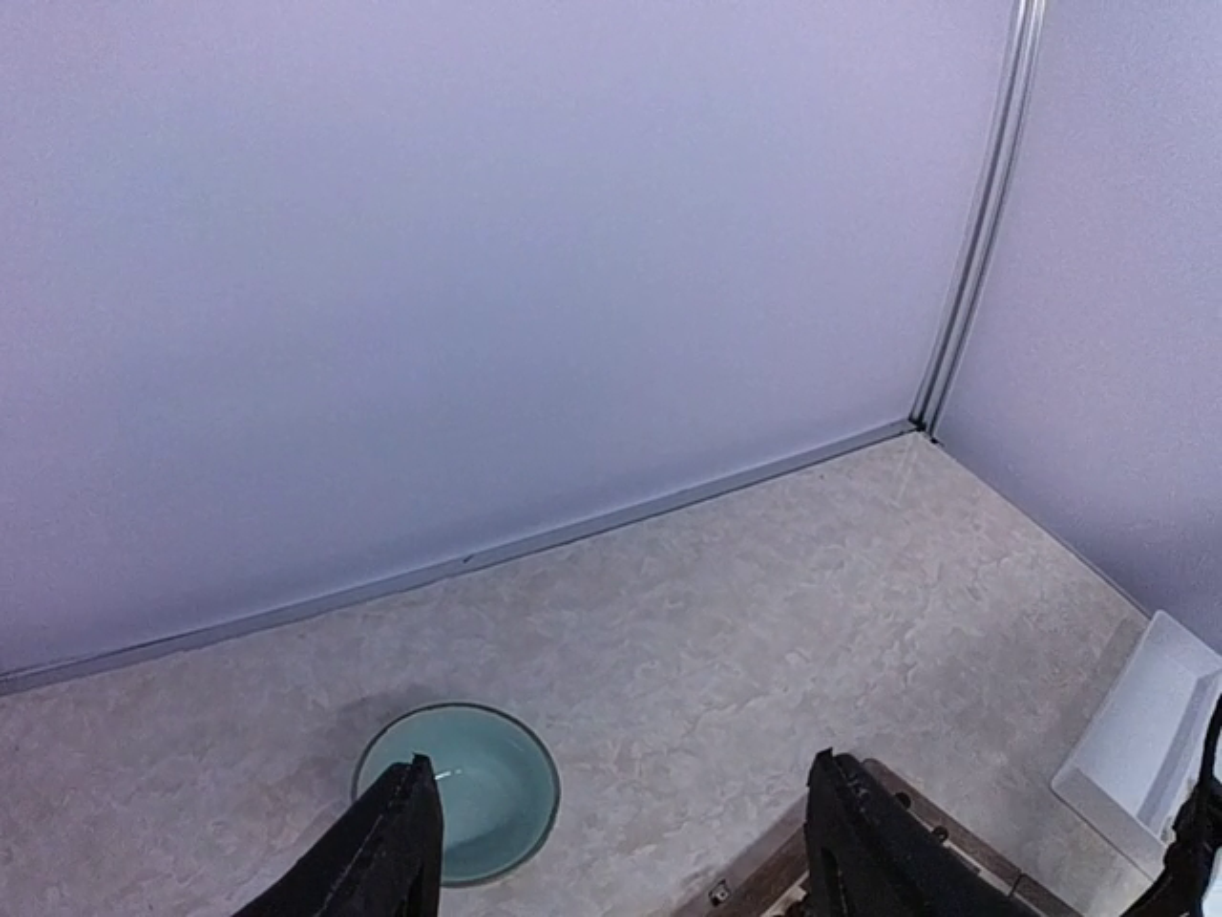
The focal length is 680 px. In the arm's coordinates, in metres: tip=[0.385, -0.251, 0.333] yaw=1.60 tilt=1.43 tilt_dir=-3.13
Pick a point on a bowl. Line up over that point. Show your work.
Bowl: at (493, 768)
Spot straight below the gripper: below the image
Error right in the image ≈ -0.053 m
Error up in the image ≈ 0.164 m
Image right, in the arm's axes = (cos(yaw), sin(yaw)) = (cos(1.60), sin(1.60)) = (-0.029, 1.000)
Image up, in the arm's axes = (-sin(yaw), cos(yaw)) = (-1.000, -0.029)
Move = error right × image right + error up × image up = -0.053 × (-0.029, 1.000) + 0.164 × (-1.000, -0.029) = (-0.162, -0.058) m
New position = tip + move = (0.385, -0.251) + (-0.162, -0.058) = (0.223, -0.309) m
Distance to move = √((-0.162)² + (-0.058)²) = 0.172 m
Already lined up (within 0.02 m)? 0.172 ≥ 0.02, so no
